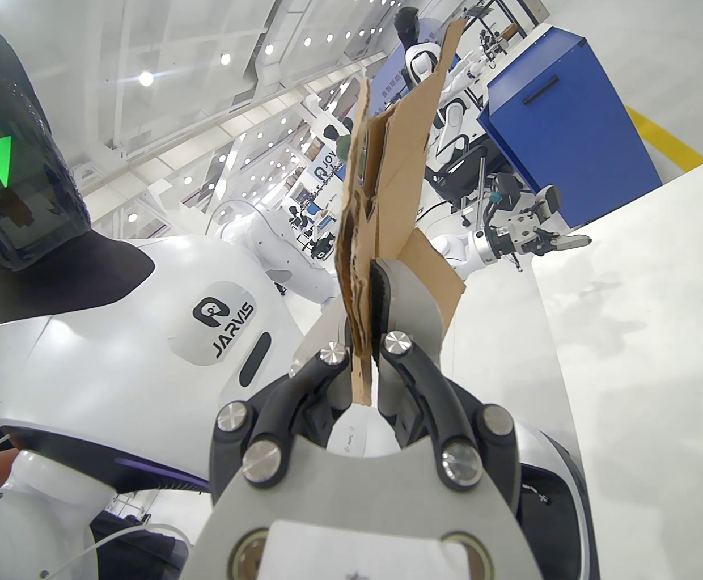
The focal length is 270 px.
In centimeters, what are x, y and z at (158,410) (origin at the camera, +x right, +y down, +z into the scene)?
(-17.1, 10.9, 24.3)

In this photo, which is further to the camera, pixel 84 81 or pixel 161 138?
pixel 161 138

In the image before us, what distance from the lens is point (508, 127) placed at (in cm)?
109.7

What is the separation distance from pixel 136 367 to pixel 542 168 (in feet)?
5.011

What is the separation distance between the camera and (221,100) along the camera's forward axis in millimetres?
4946

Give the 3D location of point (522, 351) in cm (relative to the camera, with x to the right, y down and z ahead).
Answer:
(85.5, 30.6, 132.0)

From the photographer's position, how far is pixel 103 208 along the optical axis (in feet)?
11.489

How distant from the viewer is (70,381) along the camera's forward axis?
228 mm

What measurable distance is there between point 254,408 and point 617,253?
0.717m

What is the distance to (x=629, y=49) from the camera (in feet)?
6.491

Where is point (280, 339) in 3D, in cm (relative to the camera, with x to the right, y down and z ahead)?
(-9.1, 6.8, 37.4)

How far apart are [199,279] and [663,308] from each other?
2.224 feet

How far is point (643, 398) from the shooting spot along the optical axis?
1.179ft

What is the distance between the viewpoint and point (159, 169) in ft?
13.938

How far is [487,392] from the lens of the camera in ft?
4.347

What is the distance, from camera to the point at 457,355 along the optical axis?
163.4 cm

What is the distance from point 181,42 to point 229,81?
1281 mm

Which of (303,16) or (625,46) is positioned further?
(303,16)

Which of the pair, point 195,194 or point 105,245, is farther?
point 195,194

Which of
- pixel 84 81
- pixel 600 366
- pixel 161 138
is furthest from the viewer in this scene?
pixel 161 138

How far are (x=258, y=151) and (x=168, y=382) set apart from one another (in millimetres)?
6692

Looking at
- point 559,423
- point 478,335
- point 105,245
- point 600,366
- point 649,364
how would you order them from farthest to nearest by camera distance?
point 478,335, point 559,423, point 600,366, point 649,364, point 105,245

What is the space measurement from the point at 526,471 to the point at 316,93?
738.8 cm
